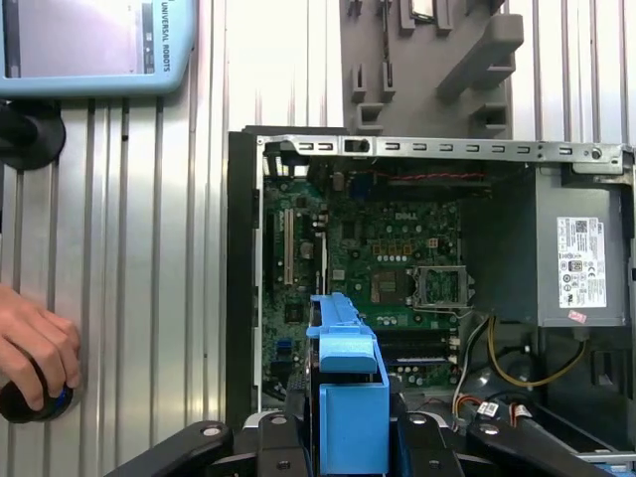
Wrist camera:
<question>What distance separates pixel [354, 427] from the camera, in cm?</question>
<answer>about 12.0 cm</answer>
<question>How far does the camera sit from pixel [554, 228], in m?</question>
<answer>about 0.334 m</answer>
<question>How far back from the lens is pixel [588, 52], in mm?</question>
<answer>about 517 mm</answer>
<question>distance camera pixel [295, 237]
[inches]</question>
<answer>about 17.9 in</answer>
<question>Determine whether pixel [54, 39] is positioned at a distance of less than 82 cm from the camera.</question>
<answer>yes</answer>
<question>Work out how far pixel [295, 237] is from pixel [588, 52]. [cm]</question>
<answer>about 46.2 cm</answer>
